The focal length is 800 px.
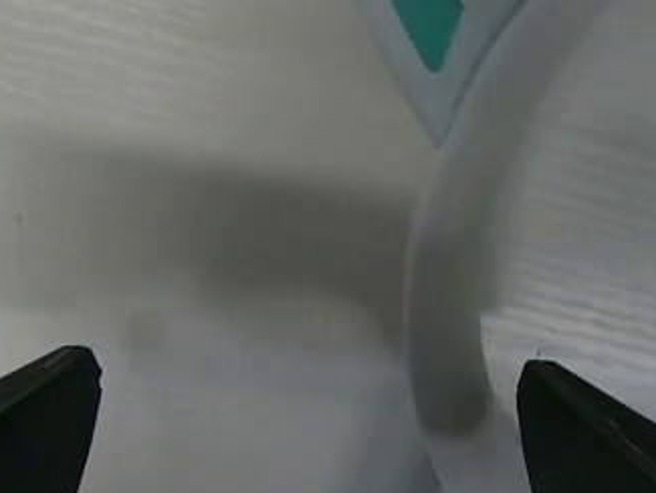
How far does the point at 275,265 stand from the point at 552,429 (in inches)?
2.51

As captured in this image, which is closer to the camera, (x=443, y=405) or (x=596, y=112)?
(x=596, y=112)

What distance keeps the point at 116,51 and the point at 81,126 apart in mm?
16

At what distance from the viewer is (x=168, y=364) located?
0.17 m

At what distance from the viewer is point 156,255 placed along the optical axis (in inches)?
6.27

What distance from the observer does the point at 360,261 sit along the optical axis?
16.1 centimetres

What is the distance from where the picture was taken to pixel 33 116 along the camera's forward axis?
149 millimetres

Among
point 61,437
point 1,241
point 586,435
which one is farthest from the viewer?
point 1,241

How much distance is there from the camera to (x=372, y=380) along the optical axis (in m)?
0.17

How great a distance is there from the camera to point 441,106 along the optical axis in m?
0.15

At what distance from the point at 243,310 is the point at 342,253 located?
2.4 centimetres

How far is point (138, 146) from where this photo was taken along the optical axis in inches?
5.95

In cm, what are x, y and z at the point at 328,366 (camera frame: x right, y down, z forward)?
(0.0, 2.6, 16.9)

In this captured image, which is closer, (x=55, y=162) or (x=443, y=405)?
(x=55, y=162)

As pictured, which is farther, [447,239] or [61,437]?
[447,239]

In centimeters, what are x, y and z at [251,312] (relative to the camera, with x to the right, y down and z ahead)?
(-1.6, 1.4, 16.4)

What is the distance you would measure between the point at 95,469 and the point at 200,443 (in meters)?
0.03

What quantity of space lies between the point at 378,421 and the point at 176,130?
0.08m

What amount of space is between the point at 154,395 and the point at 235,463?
2.5cm

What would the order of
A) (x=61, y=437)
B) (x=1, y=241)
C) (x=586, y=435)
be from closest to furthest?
(x=586, y=435) < (x=61, y=437) < (x=1, y=241)

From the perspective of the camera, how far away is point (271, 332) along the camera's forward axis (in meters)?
0.17

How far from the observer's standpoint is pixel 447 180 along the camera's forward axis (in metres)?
0.15

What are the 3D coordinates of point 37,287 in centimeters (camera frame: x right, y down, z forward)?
(-5.9, 0.9, 16.2)
